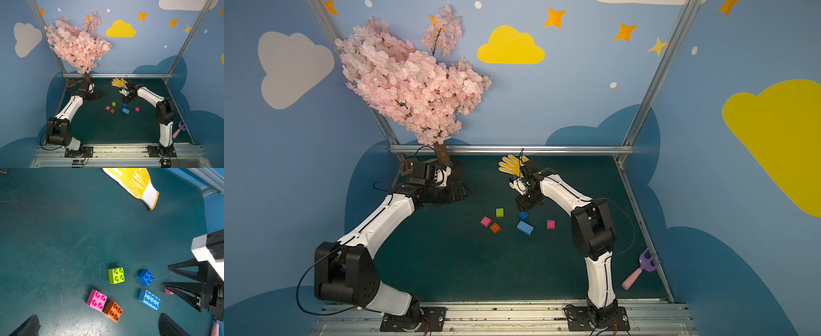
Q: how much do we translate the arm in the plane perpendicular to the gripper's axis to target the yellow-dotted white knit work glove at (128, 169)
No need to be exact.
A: 0.08 m right, 0.11 m up
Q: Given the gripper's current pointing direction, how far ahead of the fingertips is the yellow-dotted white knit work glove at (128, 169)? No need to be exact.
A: about 0.32 m
